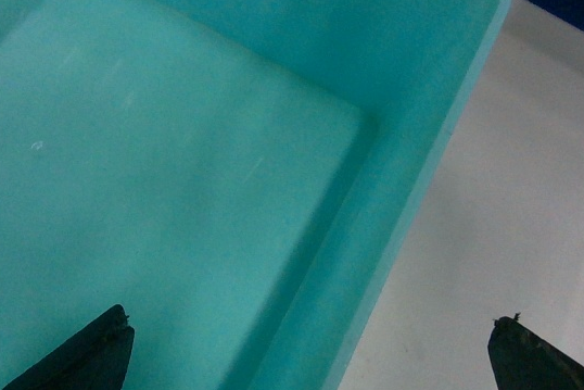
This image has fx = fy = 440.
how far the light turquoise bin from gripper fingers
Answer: About 6.1in.
